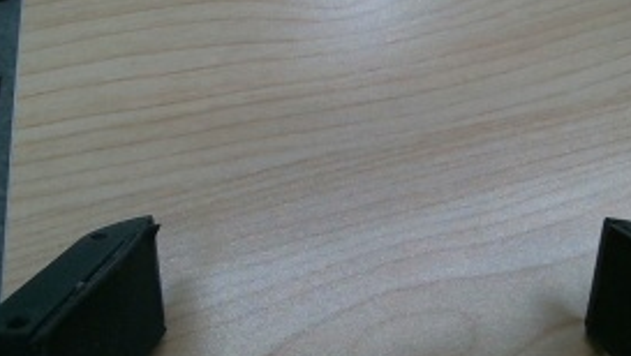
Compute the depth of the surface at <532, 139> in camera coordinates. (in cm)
Roughly 12.0cm.
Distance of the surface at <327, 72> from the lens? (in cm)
Its depth is about 13.3cm.
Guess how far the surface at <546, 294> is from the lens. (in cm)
Roughly 9.9cm.
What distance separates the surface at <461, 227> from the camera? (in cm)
I'd say 10.8cm.
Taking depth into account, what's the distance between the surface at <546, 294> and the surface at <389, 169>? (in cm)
Best guess: 4.3cm.
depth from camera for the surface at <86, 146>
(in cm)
12.2cm or so.
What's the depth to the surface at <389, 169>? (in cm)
Roughly 11.6cm.
